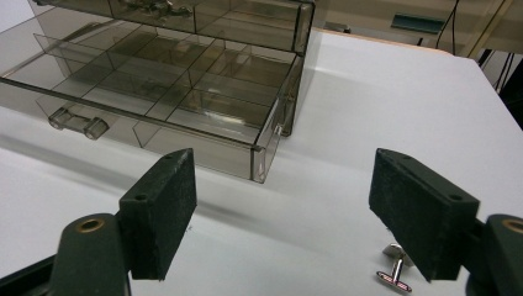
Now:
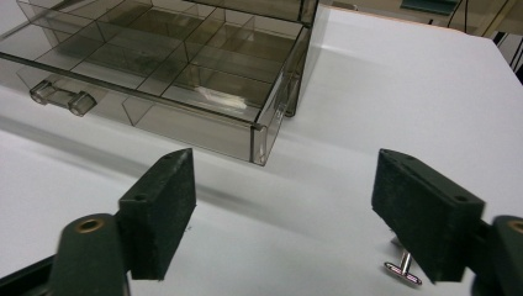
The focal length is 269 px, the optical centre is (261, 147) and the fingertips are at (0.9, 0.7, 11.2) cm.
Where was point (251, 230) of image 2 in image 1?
[250, 243]
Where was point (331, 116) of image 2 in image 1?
[325, 135]
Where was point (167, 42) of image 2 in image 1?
[172, 70]
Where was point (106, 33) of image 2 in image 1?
[115, 62]
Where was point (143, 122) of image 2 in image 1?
[151, 144]
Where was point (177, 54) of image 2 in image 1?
[181, 81]
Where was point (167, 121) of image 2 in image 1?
[173, 143]
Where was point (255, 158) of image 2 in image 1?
[255, 176]
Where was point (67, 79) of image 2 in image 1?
[81, 106]
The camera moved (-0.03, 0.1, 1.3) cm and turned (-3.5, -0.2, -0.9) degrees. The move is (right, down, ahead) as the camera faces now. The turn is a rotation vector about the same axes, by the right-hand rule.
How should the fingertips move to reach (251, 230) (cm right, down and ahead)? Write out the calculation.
Same point in image 1: (250, 243)
Lens distortion: small
Corrected for the turn = (250, 243) rotated by (3.5, 0.2, 0.9) degrees = (250, 225)
Disparity in y = 225 - 230 = -5 px, too small to triangulate
Depth ~ 14.5 cm
Right of the camera = (x - centre x) * depth / focal length = (251 - 261) * 14.5 / 269 = -0.5 cm
Down from the camera = (y - centre y) * depth / focal length = (230 - 147) * 14.5 / 269 = 4.5 cm
From the fingertips = (right, down, depth) - fingertips = (-0.5, 4.5, 14.5) - (0.9, 0.7, 11.2) = (-1.4, 3.8, 3.3) cm
Would the fingertips close on that exact spot? no
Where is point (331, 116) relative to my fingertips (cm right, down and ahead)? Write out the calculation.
Same point in image 1: (325, 135)
Lens distortion: small
Corrected for the turn = (325, 135) rotated by (3.5, 0.2, 0.9) degrees = (327, 119)
Disparity in x = 327 - 331 = -4 px, too small to triangulate
Depth ~ 21.7 cm
Right of the camera = (x - centre x) * depth / focal length = (331 - 261) * 21.7 / 269 = 5.6 cm
Down from the camera = (y - centre y) * depth / focal length = (116 - 147) * 21.7 / 269 = -2.5 cm
From the fingertips = (right, down, depth) - fingertips = (5.6, -2.5, 21.7) - (0.9, 0.7, 11.2) = (4.7, -3.2, 10.5) cm
Would the fingertips close on that exact spot? no
